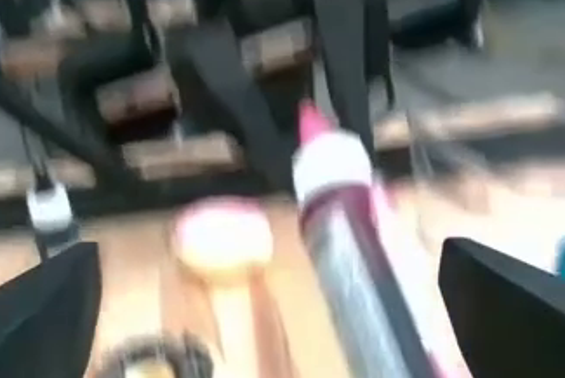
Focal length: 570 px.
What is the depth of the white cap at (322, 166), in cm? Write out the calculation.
Physical span ≈ 2.6 cm
Endpoints: (292, 176), (365, 153)
Span in pixels = √((365 − 292)² + (176 − 153)²) = 77 px
Depth = focal length × physical span ÷ span in pixels = 570 × 2.6 ÷ 77 = 19.2 cm
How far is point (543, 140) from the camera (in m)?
0.609
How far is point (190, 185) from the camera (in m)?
0.565
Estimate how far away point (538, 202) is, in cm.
51.5
